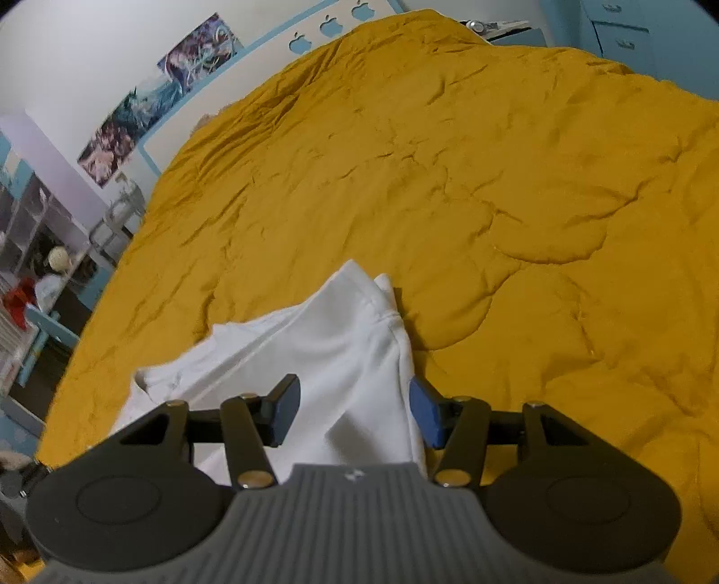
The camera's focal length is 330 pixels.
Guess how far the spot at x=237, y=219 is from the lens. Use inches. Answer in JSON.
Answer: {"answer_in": 27.8}
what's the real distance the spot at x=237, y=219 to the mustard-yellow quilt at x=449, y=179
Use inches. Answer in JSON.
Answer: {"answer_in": 20.7}
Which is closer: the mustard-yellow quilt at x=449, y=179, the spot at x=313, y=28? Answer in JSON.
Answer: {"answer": "mustard-yellow quilt at x=449, y=179"}
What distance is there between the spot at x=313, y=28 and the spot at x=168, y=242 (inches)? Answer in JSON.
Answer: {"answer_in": 49.7}
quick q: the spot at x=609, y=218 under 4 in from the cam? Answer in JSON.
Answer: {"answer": false}
